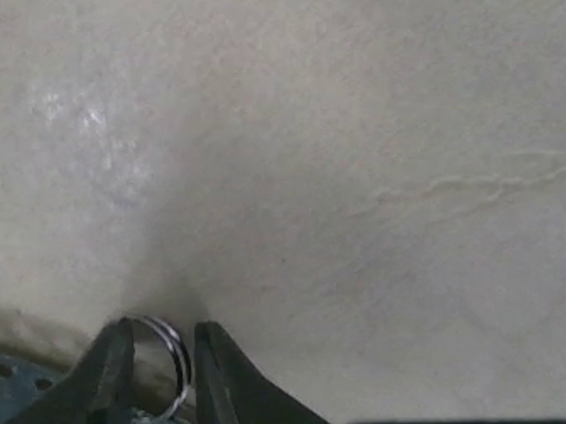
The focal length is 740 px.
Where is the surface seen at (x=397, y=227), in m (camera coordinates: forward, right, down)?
(0.144, 0.021, 0.003)

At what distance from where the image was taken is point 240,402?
3.72 inches

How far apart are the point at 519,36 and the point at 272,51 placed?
0.135ft

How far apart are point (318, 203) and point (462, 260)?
1.17 inches

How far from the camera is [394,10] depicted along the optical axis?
127 mm

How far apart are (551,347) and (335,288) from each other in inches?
1.75

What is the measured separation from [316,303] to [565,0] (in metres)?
0.071

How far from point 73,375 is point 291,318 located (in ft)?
0.197

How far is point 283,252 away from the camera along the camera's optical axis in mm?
147

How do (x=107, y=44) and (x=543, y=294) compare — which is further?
(x=543, y=294)

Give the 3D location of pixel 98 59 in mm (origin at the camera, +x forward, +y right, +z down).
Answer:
(130, -34, -28)

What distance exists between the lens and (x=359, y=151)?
0.452 feet

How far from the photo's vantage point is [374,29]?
5.05 inches

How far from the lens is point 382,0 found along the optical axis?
12.6 centimetres

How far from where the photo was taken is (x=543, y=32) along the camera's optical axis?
0.423ft

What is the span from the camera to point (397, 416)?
6.42 inches

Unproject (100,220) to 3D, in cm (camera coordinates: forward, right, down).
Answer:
(14.4, -3.7, 0.2)

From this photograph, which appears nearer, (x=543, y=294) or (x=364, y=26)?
(x=364, y=26)

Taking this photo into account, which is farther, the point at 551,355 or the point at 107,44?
the point at 551,355

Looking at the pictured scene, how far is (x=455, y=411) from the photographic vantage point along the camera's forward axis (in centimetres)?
16.2

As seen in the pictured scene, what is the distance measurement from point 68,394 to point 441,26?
85 mm
